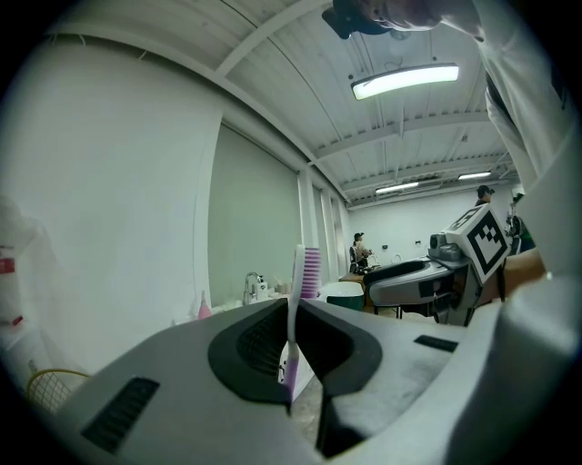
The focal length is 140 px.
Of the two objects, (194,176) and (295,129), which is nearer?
(194,176)

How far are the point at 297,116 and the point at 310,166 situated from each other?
1.006 metres

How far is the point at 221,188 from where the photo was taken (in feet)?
3.654

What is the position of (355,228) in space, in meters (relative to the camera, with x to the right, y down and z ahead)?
(2.211, -0.113, 4.475)

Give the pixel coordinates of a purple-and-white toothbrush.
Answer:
[296,272]

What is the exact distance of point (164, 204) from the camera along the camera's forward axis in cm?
62.0

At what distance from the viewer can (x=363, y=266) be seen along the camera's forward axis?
2945 mm

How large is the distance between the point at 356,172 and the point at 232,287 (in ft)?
11.215

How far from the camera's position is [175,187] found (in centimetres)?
67.7

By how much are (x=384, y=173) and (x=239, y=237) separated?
3.686m

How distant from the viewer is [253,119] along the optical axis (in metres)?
1.292

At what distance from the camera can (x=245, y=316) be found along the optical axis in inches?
2.89

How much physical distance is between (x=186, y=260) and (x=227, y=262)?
396 millimetres

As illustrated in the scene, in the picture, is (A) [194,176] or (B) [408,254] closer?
(A) [194,176]

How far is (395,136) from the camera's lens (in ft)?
5.055

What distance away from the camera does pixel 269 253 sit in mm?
1502

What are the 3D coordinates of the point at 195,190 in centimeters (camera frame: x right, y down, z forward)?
(-64.3, -27.8, 78.9)

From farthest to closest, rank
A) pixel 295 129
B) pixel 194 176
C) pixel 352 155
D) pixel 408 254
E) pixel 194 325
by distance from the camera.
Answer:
1. pixel 408 254
2. pixel 352 155
3. pixel 295 129
4. pixel 194 176
5. pixel 194 325
